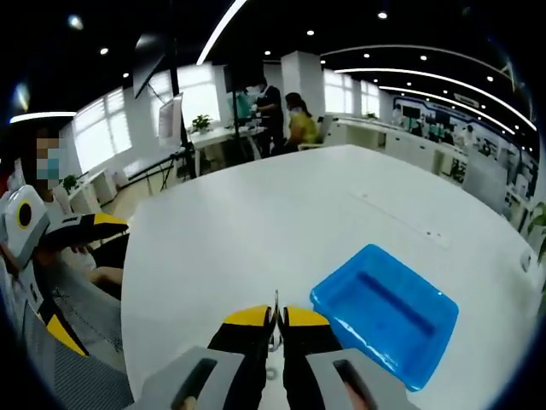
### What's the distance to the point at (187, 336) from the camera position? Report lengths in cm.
17.4 centimeters

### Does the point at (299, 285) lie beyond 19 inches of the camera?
No

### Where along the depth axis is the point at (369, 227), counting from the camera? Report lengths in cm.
33.3 centimeters

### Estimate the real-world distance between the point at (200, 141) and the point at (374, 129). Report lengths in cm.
251.3 centimeters

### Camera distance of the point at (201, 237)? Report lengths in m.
0.344 meters

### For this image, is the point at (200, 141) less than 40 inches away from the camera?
No

